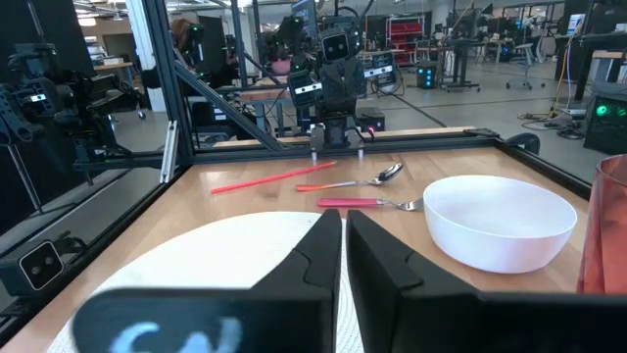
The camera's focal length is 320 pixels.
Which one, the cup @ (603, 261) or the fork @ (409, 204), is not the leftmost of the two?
the cup
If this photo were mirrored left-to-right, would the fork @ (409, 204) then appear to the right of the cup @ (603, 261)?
yes
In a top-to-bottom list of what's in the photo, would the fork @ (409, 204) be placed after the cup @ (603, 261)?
no
